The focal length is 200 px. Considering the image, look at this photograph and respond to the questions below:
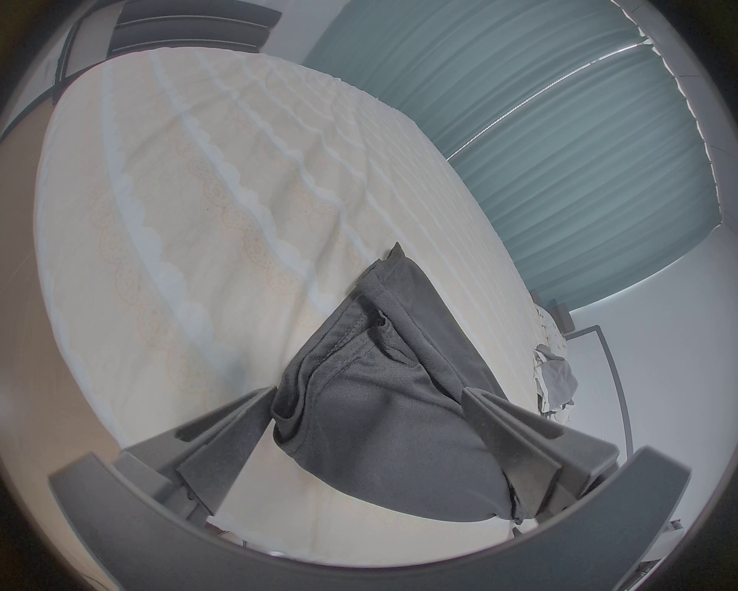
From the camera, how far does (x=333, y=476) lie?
0.091 metres

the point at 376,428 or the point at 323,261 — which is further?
the point at 323,261

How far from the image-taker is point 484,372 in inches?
9.15

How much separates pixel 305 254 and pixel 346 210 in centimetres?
8.1

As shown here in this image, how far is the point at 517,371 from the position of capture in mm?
397

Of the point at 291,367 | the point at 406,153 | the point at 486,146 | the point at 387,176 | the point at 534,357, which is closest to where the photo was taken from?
the point at 291,367

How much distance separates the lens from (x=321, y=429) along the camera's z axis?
9.7 cm

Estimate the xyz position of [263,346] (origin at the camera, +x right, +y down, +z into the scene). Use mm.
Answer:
(-59, 28, 102)

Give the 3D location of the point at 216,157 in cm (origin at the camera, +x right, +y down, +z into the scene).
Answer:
(-12.2, -11.2, 11.6)

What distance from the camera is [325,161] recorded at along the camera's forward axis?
20.5 centimetres

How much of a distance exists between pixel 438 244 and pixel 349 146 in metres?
0.211

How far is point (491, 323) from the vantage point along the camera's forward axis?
365 mm

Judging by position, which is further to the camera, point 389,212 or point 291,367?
point 389,212

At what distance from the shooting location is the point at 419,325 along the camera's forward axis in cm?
17.2

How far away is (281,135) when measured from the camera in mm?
173

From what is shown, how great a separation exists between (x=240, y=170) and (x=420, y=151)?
2.230 ft

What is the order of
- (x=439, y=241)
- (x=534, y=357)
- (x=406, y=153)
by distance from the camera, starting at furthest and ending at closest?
(x=534, y=357) > (x=406, y=153) > (x=439, y=241)

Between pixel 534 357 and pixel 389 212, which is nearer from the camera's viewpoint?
pixel 389 212

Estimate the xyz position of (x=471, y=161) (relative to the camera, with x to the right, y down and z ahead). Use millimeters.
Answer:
(748, -982, 1186)

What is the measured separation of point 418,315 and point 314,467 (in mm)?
139

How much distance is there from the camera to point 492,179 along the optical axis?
1.189 m

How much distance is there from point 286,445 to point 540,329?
1.401 metres

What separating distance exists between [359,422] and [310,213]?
16.4cm
